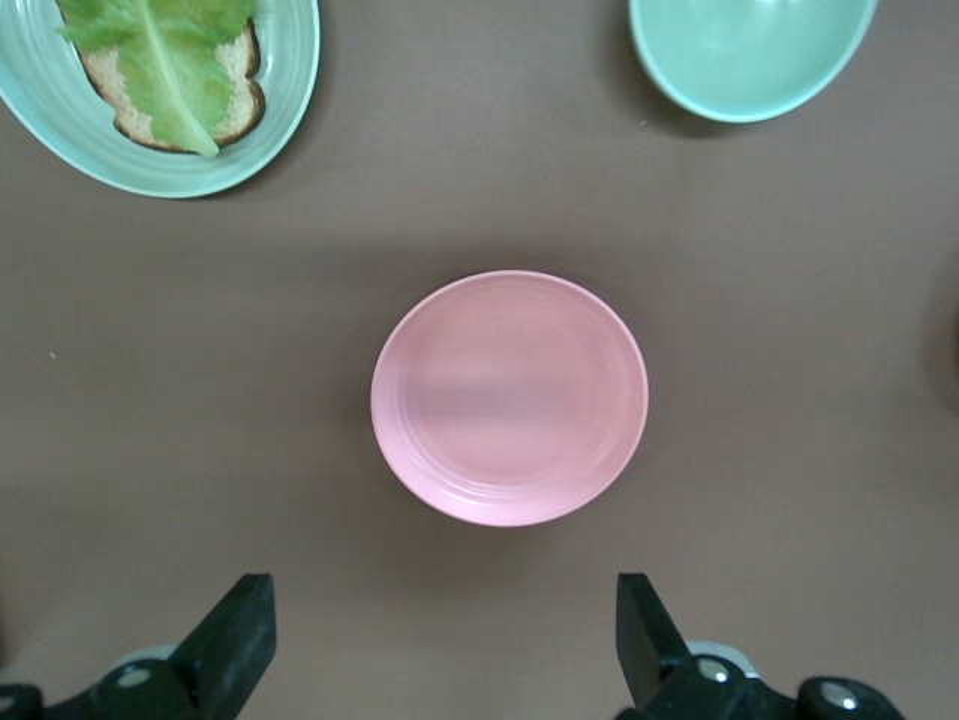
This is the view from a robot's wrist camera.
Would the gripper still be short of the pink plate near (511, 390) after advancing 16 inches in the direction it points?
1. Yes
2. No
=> 2.
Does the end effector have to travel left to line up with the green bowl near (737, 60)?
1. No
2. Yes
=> 1.
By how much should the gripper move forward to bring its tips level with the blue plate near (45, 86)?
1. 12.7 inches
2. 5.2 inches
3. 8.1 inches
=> 3.
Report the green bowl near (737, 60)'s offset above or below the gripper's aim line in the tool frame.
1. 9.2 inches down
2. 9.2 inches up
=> 2.
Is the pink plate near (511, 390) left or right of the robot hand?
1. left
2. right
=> 2.
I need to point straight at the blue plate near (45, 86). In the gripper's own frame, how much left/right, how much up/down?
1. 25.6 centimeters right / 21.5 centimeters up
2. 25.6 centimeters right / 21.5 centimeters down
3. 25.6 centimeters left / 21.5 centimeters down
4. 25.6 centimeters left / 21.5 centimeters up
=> 4.
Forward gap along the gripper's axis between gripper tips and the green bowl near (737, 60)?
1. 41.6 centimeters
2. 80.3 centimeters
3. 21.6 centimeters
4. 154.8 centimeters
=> 3.
